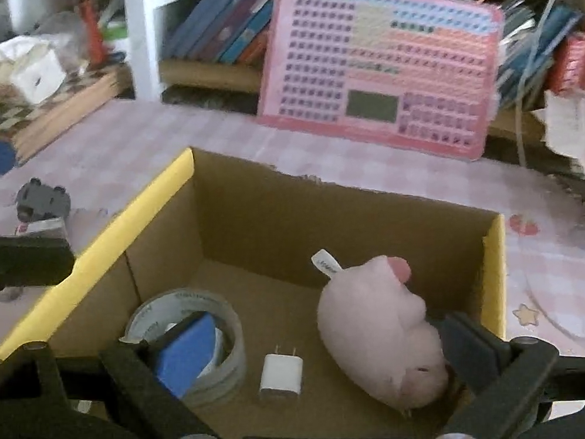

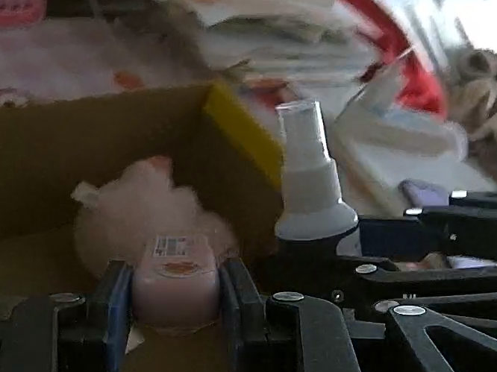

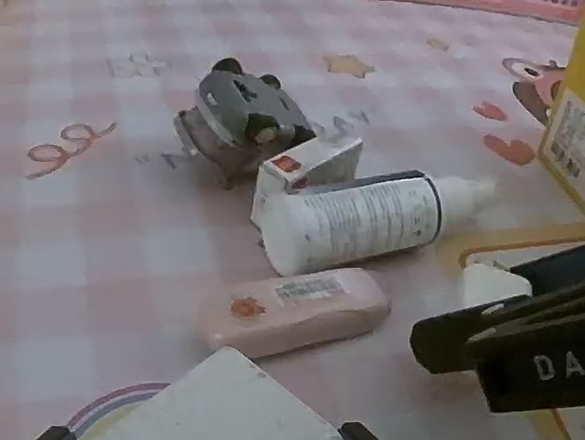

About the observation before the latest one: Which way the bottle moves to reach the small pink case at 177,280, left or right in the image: left.
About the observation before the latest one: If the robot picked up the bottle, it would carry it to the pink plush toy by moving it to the left in the frame.
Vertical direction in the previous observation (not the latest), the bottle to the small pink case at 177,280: down.
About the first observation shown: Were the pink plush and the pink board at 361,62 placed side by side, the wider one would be the pink board.
